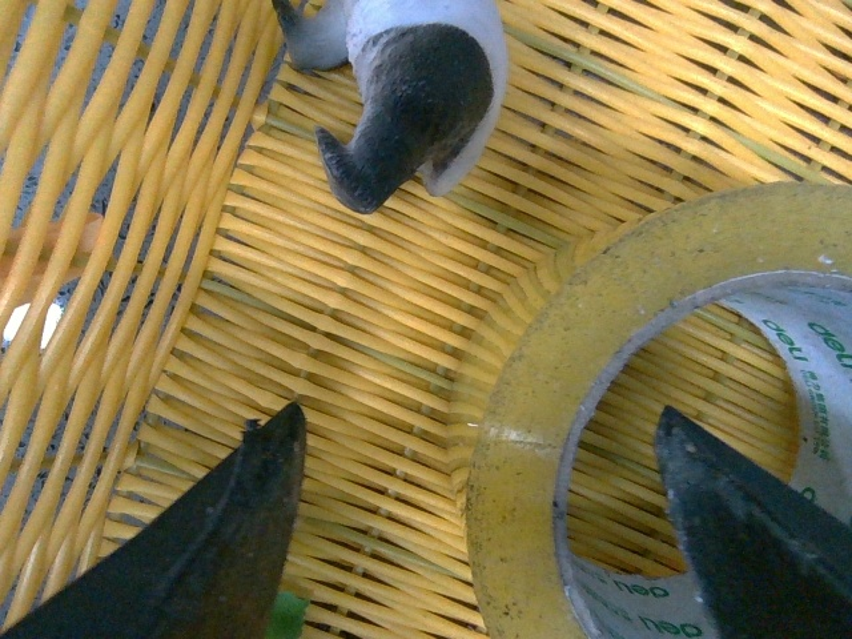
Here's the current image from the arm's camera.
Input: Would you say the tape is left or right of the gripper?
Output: right
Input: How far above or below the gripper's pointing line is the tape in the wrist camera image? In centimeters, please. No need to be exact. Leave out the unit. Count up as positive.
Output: 3
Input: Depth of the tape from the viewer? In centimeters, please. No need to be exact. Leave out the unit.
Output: 9
